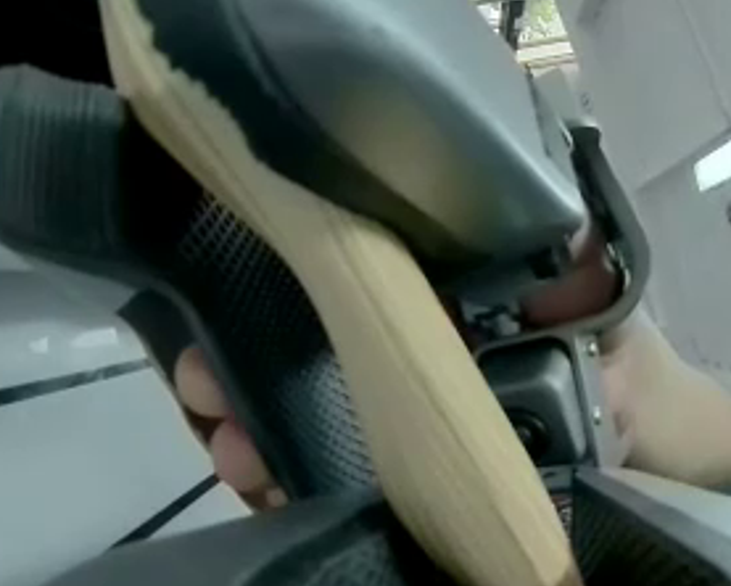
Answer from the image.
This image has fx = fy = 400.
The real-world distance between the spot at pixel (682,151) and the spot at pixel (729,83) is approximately 0.74 metres.
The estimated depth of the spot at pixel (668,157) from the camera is 2.34 metres.
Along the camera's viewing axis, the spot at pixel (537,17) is 3.66 metres out.
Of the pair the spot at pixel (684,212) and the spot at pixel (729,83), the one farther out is the spot at pixel (684,212).
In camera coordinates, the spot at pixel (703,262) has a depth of 2.26 metres.
